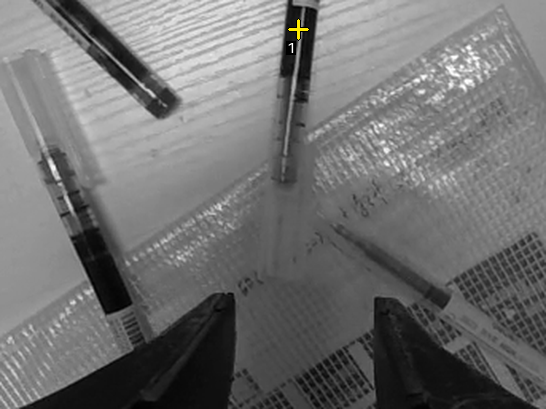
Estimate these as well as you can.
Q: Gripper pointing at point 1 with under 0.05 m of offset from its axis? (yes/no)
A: yes
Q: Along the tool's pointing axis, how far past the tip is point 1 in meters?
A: about 0.09 m
